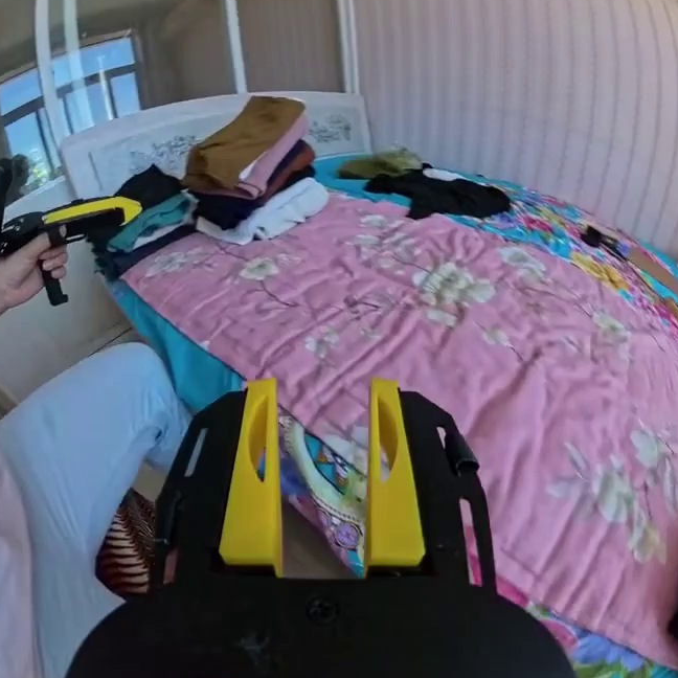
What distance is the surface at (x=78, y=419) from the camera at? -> 29.1 centimeters.
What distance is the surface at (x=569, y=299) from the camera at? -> 55.7 centimeters.
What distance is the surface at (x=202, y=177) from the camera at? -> 67.3 centimeters.
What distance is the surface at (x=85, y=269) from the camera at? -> 109.8 centimeters.
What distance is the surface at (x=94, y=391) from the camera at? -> 34.2 centimeters.
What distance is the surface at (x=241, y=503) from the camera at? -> 6.3 centimeters.
